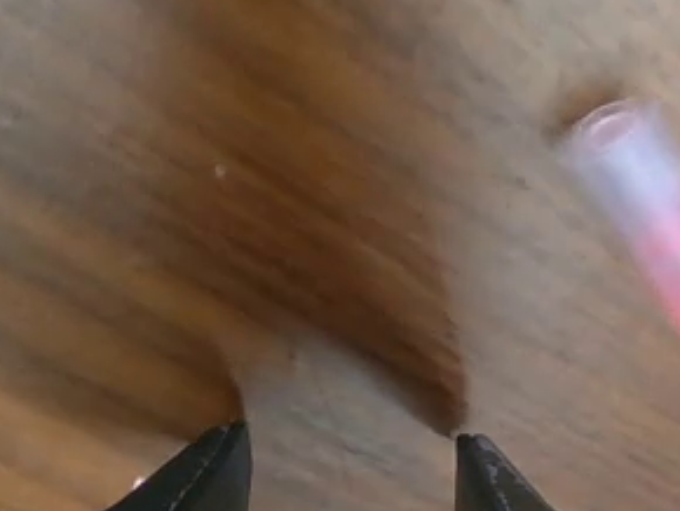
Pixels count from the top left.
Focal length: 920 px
I'd like the distance from the camera to point [451, 62].
Answer: Looks like 123 millimetres.
I'd like the distance from the camera to point [64, 362].
Answer: Looks like 144 millimetres.
I'd like the distance from the camera to point [36, 87].
Answer: Looks like 123 millimetres.
I'd like the distance from the camera to point [123, 411].
Answer: Looks like 149 millimetres.
I'd like the distance from the camera to point [477, 181].
Answer: Looks like 132 millimetres.
I'd like the distance from the camera to point [526, 315].
Answer: Looks like 144 millimetres.
Checking: how far is point [620, 266] from my camera right now?
Answer: I'd say 141 millimetres.
